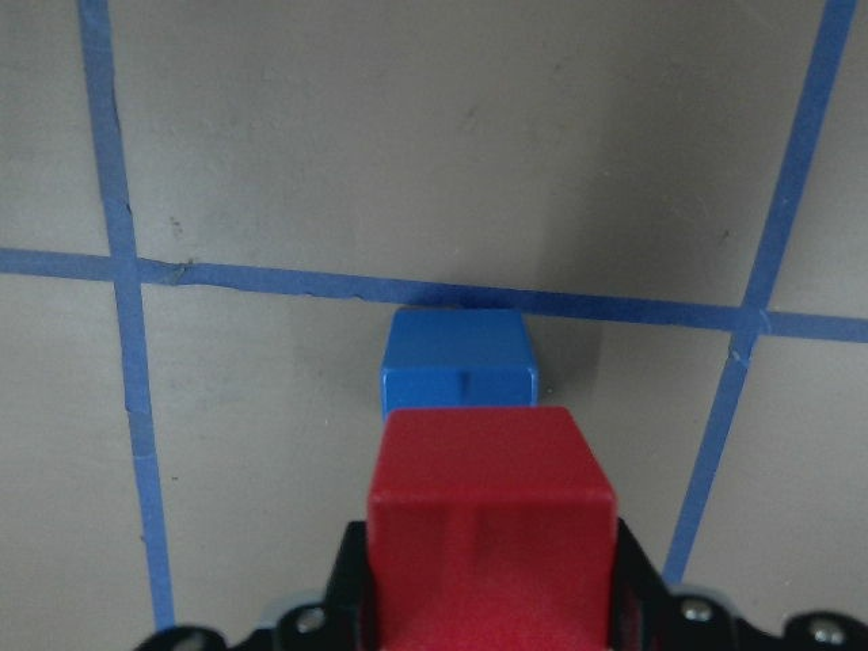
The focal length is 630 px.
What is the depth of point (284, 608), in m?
0.299
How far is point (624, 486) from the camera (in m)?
0.269
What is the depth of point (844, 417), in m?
0.253
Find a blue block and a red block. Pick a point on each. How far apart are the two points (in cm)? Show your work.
Blue block: pixel (450, 358), depth ≈ 19.9 cm
Red block: pixel (492, 521), depth ≈ 12.4 cm
Offset across the image ≈ 2.9 cm
Depth offset = 19.9 − 12.4 = 7.5 cm
Straight-line distance = √(offset across the image² + depth offset²) = √(2.9² + 7.5²) = 8.0 cm
